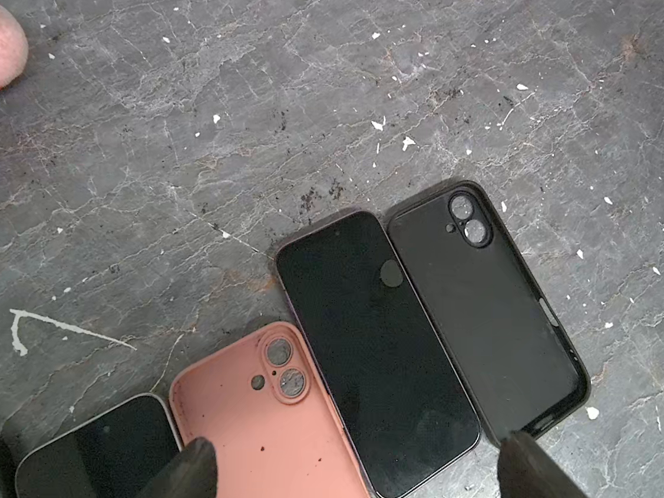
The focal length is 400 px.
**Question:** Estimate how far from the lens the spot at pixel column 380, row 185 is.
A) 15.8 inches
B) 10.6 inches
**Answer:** B)

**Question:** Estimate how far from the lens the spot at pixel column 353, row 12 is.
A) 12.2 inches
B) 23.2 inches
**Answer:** A)

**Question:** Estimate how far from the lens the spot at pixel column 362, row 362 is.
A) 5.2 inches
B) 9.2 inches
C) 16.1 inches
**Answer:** B)

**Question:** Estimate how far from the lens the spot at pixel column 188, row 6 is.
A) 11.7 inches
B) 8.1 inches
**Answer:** A)

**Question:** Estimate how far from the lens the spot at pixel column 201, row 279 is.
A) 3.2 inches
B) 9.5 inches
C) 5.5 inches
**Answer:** B)

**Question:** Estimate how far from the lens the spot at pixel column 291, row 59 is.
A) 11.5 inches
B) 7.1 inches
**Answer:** A)

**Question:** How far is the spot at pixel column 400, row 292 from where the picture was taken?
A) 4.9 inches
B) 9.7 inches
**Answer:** B)

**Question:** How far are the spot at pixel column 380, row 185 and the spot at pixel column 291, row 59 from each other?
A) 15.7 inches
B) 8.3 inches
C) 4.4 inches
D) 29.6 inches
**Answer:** C)

